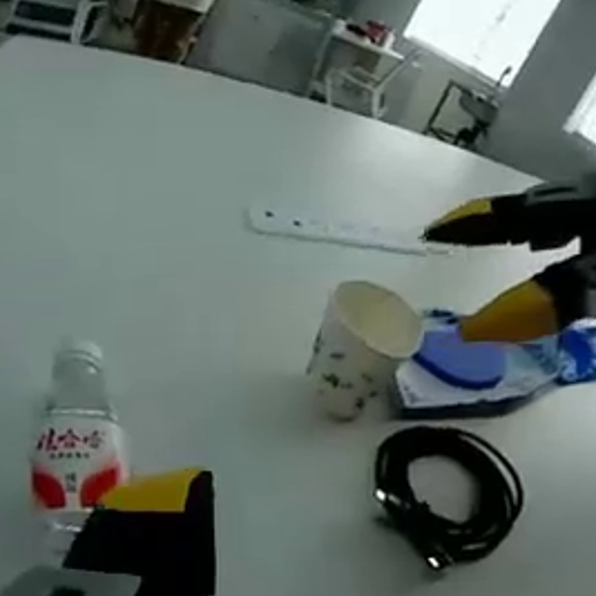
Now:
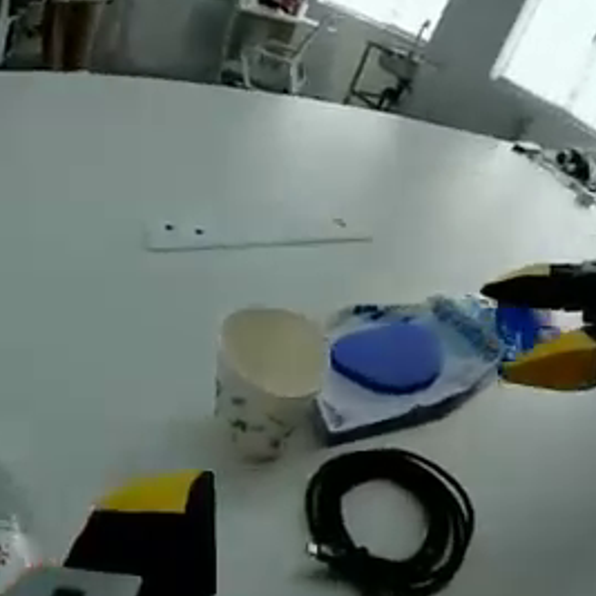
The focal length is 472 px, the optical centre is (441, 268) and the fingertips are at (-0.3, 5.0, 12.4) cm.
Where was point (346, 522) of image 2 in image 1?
[411, 481]
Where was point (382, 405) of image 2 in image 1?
[451, 394]
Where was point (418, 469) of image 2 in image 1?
[476, 451]
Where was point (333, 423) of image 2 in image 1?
[408, 399]
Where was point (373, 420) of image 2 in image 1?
[443, 403]
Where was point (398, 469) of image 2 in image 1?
[458, 449]
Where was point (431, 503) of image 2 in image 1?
[485, 481]
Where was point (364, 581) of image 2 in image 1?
[421, 535]
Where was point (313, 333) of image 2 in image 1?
[410, 313]
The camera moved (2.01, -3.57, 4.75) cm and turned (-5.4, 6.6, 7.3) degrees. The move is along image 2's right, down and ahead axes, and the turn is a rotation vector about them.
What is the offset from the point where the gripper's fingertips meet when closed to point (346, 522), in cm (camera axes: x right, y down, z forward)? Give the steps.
Match in image 1: (411, 481)
Lens distortion: too large to triangulate
Depth ≈ 25.9 cm
Right of the camera ≈ -5.9 cm
Down from the camera ≈ 15.8 cm
From the fingertips = (right, down, depth) - fingertips = (-5.9, 15.8, 25.9) - (-0.3, 5.0, 12.4) = (-5.6, 10.8, 13.5) cm
Between the fingers? no
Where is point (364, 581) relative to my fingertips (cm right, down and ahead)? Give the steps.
Match in image 1: (421, 535)
Lens distortion: too large to triangulate
Depth ≈ 22.3 cm
Right of the camera ≈ -4.3 cm
Down from the camera ≈ 17.8 cm
From the fingertips = (right, down, depth) - fingertips = (-4.3, 17.8, 22.3) - (-0.3, 5.0, 12.4) = (-4.0, 12.8, 9.9) cm
Between the fingers? no
